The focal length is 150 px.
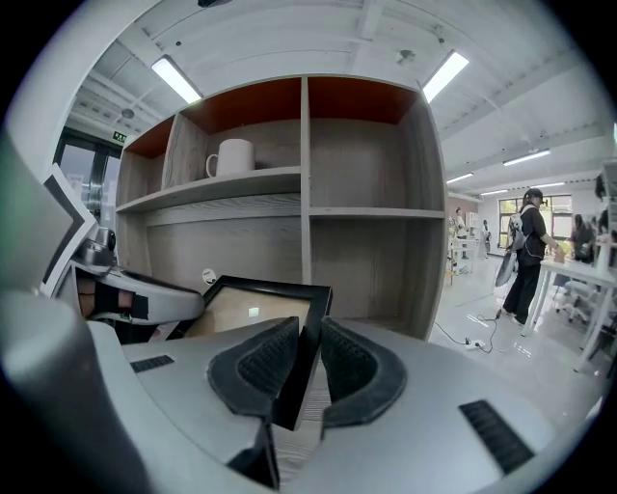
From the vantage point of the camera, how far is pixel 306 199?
21.3 cm

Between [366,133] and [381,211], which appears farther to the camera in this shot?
[366,133]

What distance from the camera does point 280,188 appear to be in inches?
11.29

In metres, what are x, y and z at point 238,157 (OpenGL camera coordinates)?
(-0.144, 0.176, -0.248)

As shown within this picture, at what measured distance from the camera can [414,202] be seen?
0.970 ft

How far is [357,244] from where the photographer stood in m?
0.352

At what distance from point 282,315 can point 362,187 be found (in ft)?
1.092

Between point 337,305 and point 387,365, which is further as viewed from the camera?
point 337,305

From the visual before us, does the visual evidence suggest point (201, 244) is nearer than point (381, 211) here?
No

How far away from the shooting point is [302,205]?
8.45 inches

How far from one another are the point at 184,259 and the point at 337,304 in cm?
48.9

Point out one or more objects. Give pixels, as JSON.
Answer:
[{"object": "person", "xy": [529, 255]}]

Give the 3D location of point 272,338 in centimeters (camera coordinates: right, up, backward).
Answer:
(-2.3, -5.5, -7.7)

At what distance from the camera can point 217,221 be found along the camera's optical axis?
358mm

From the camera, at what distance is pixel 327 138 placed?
0.321 metres

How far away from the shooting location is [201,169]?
329 mm

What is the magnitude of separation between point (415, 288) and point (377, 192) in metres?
0.250

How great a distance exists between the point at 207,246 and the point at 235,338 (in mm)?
398
